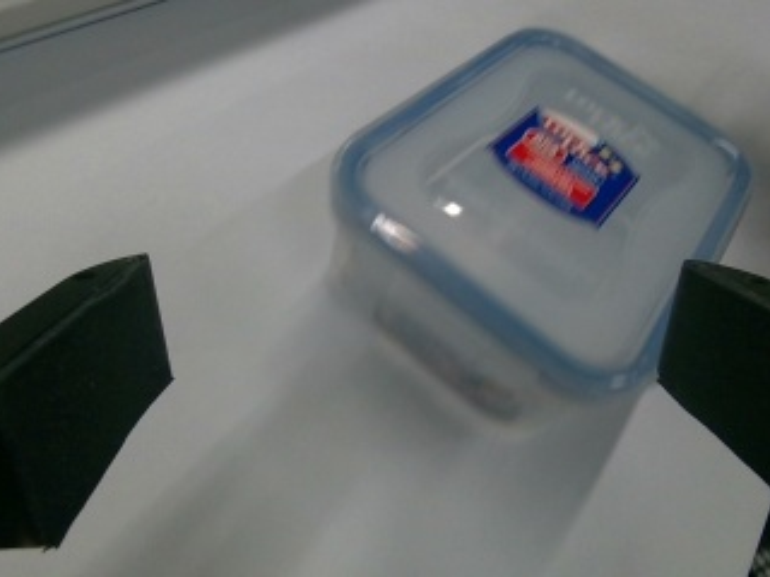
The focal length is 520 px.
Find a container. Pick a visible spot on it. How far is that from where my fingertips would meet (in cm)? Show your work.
Where the fingertips would meet: pixel (424, 298), depth ≈ 11.2 cm
Container: pixel (535, 188), depth ≈ 13.6 cm
Forward = object depth - fingertip depth = 13.6 - 11.2 = 2.4 cm
Right of the fingertips ≈ 3.1 cm
Down from the fingertips ≈ -2.8 cm
Straight-line distance = √(forward² + right² + down²) = √(2.4² + 3.1² + (-2.8)²) = 4.8 cm
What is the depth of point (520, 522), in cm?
14.2
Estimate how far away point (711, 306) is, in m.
0.082
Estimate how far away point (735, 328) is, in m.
0.078
